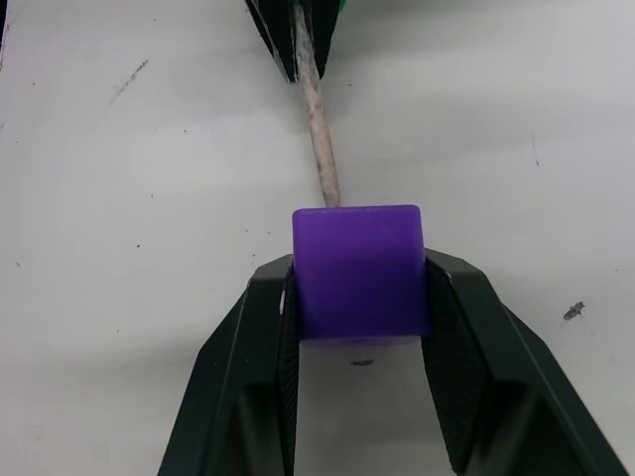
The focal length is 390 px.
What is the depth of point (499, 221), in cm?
11.3
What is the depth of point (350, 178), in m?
0.12
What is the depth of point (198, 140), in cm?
11.9
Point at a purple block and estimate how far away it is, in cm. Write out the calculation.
Pixel: (358, 255)
Edge pixels: (357, 208), (363, 340)
Size in the image = sqrt((363 - 357)^2 + (340 - 208)^2) = 132 px
Actual size: about 2.7 cm
Depth = focal length * actual size / size in the image = 390 * 2.7 / 132 = 8.0 cm
